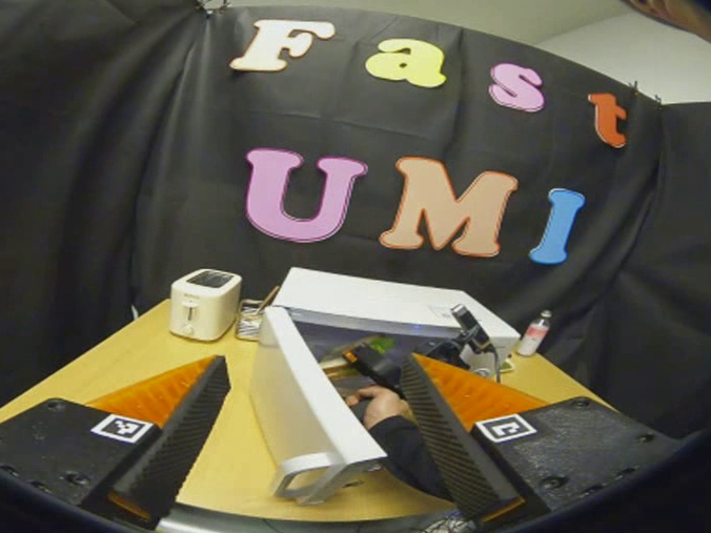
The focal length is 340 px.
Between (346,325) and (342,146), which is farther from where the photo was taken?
(342,146)

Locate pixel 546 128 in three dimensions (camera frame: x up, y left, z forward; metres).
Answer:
(0.434, -0.573, 0.788)

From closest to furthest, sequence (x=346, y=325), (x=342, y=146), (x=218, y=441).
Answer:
1. (x=218, y=441)
2. (x=346, y=325)
3. (x=342, y=146)

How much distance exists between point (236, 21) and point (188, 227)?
0.717 metres

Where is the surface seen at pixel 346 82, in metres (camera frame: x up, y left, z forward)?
(0.534, 0.012, 0.743)

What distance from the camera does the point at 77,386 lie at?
42.1 centimetres

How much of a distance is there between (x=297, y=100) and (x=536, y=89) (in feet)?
2.366

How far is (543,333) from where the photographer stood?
872 mm

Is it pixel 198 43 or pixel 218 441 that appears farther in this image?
pixel 198 43

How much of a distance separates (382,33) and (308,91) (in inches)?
11.28

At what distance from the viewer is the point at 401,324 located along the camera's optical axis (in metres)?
0.603

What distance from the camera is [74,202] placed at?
57.0cm

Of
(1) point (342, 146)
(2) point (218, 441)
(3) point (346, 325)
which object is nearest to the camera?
(2) point (218, 441)

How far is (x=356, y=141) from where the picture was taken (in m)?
0.798

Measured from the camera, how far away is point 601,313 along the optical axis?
0.867 m

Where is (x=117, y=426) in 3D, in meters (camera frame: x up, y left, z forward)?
(-0.054, 0.064, 0.066)

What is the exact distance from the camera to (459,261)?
90.4 centimetres

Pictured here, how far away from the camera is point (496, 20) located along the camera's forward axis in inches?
32.18

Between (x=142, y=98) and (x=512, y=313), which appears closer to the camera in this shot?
(x=142, y=98)

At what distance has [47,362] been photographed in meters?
0.556

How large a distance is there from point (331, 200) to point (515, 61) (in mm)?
749

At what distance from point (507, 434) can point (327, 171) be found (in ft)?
2.683

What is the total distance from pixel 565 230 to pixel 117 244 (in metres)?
1.297
